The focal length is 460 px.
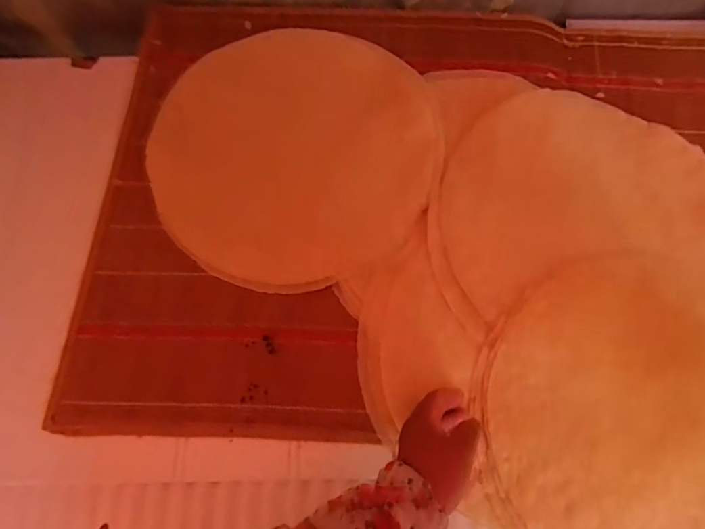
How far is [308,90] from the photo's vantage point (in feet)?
2.056

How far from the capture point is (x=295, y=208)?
1.925 ft

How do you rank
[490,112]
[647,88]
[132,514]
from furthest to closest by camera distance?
[647,88], [490,112], [132,514]

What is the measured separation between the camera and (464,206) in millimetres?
560

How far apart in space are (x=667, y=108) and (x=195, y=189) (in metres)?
0.642

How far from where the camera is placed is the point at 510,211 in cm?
55.7

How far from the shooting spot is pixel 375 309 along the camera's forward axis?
0.528 metres

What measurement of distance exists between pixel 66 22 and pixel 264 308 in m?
0.634

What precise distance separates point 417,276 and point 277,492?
0.276 meters

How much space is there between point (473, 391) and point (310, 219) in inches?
10.92

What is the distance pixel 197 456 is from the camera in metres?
0.490

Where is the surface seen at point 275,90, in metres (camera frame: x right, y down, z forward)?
(-0.104, -0.236, 0.630)

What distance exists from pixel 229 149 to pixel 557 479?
536mm

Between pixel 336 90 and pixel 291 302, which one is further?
pixel 336 90

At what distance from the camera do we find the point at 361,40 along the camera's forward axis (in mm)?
651

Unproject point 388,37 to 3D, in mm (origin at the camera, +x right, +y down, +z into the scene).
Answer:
(50, -321, 655)

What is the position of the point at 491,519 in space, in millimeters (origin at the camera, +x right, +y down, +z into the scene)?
(140, 258, 467)

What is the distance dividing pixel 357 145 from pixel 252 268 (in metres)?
0.207

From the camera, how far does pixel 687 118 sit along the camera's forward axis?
2.064 ft

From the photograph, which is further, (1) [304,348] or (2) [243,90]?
(2) [243,90]

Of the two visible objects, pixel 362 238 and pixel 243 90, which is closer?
pixel 362 238

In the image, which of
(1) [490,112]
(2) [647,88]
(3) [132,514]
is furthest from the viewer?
(2) [647,88]

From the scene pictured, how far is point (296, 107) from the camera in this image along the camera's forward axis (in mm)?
622
